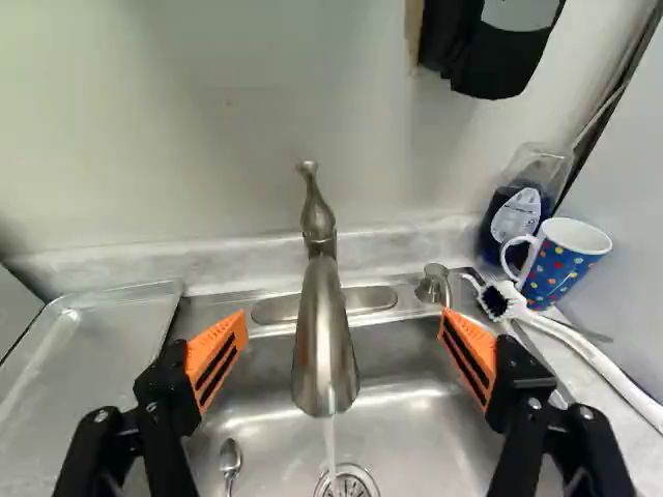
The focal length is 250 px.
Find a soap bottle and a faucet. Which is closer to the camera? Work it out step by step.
Soap bottle: pixel (525, 197), depth ≈ 38.4 cm
Faucet: pixel (325, 373), depth ≈ 17.1 cm
Compare the depths: 17.1 < 38.4
Closer to the camera: faucet
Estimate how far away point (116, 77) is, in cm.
28.1
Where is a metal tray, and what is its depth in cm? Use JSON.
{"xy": [77, 362], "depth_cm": 36.5}
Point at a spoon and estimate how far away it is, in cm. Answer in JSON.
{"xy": [231, 452], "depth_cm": 43.5}
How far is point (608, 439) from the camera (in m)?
0.087
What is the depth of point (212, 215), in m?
0.418
